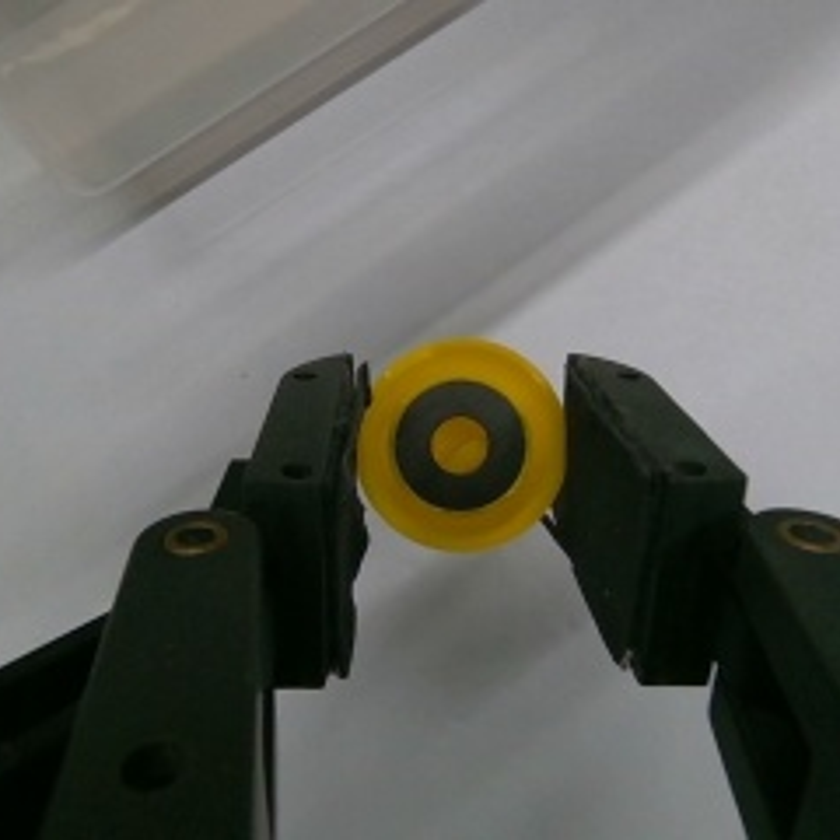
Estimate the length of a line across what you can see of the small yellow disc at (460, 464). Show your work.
Actual span ≈ 2.6 cm
Endpoints: (460, 341), (460, 551)
Apparent span = 551 − 341 = 210 px
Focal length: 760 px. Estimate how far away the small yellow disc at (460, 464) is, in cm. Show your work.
Depth = focal length × actual span ÷ apparent span = 760 × 2.6 ÷ 210 = 9.4 cm
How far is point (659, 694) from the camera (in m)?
0.130
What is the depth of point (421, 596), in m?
0.137
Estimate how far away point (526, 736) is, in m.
0.128
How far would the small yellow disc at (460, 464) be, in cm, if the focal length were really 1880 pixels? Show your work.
Depth = focal length × actual span ÷ apparent span = 1880 × 2.6 ÷ 210 = 23.3 cm
